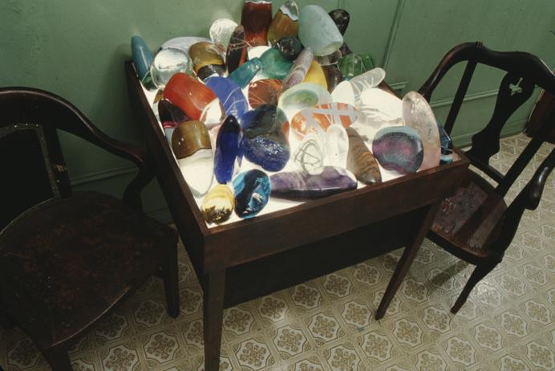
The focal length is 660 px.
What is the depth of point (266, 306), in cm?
235.3
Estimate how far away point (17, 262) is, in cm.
180.2
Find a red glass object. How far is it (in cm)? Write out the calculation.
Position in the image: (188, 94)
Edges: (168, 81), (205, 105)
Span in pixels = sqrt((205 - 168)**2 + (105 - 81)**2) = 44 px
Physical span ~ 11.5 cm
Distance from the camera = focal length * physical span / span in pixels = 660 * 11.5 / 44 = 172.5 cm
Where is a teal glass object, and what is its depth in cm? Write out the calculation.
Position in the image: (318, 30)
Edges: (303, 7), (333, 51)
Span in pixels = sqrt((333 - 303)**2 + (51 - 7)**2) = 53 px
Physical span ~ 15.4 cm
Distance from the camera = focal length * physical span / span in pixels = 660 * 15.4 / 53 = 191.8 cm
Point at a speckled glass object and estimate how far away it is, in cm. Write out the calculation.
Position in the image: (399, 149)
Edges: (375, 136), (421, 163)
Span in pixels = sqrt((421 - 375)**2 + (163 - 136)**2) = 53 px
Physical span ~ 13.9 cm
Distance from the camera = focal length * physical span / span in pixels = 660 * 13.9 / 53 = 173.1 cm
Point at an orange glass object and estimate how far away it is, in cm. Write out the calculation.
Position in the image: (323, 117)
Edges: (291, 124), (357, 111)
Span in pixels = sqrt((357 - 291)**2 + (124 - 111)**2) = 67 px
Physical span ~ 17.9 cm
Distance from the camera = focal length * physical span / span in pixels = 660 * 17.9 / 67 = 176.3 cm
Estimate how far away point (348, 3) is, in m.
2.25
